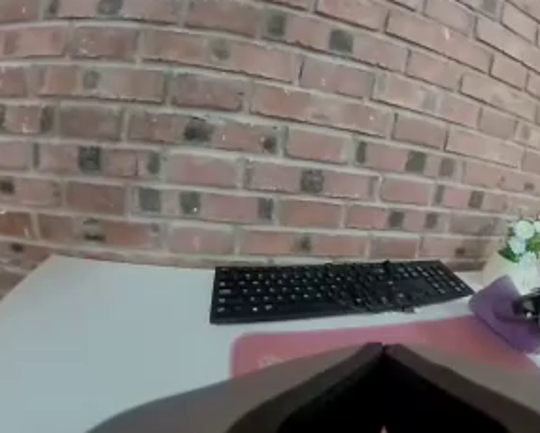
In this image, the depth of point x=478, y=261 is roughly 56.4cm.
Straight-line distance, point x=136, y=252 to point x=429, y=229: 55.6cm.
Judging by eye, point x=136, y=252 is 51.1cm from the camera.
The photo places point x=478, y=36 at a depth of 38.8cm.
